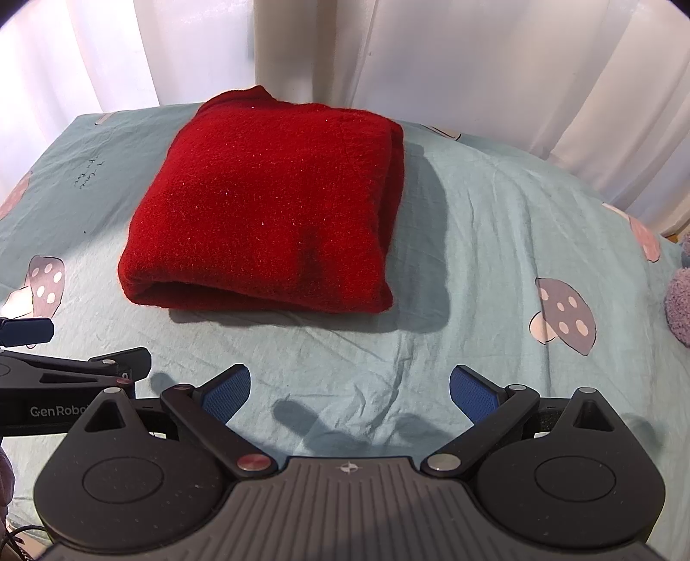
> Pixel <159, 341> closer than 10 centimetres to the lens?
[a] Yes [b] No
b
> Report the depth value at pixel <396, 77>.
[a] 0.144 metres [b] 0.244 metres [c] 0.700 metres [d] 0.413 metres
d
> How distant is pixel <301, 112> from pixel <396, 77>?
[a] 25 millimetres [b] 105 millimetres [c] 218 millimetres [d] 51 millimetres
c
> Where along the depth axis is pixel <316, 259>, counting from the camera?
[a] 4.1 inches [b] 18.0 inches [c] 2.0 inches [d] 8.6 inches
d
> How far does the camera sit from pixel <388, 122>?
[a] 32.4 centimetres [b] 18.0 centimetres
a
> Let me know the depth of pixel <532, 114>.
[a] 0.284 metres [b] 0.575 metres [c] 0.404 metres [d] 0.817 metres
c
